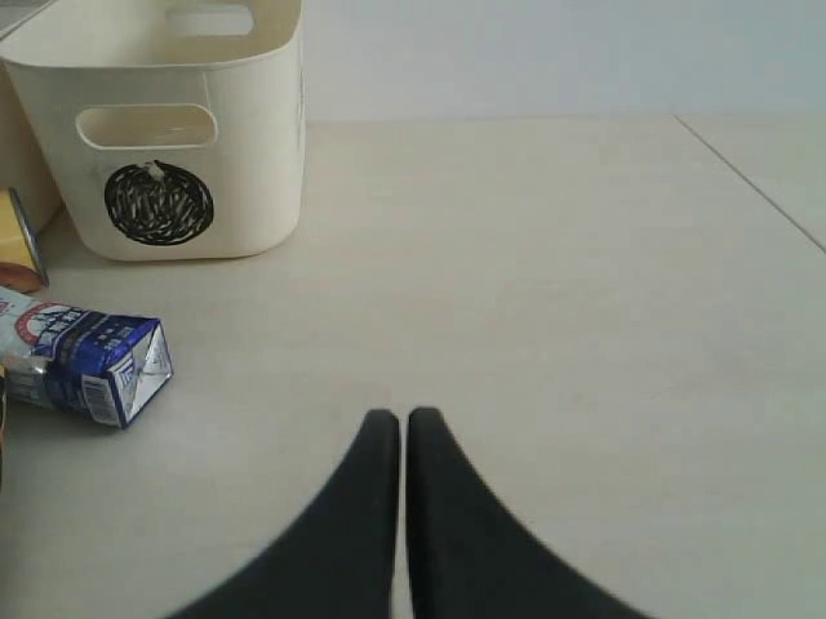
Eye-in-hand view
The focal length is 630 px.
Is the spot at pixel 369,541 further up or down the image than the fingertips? down
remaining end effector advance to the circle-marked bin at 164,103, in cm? 29.3 cm
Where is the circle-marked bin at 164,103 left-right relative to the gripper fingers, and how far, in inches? left 5.6 in
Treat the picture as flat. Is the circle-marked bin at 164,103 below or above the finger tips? above
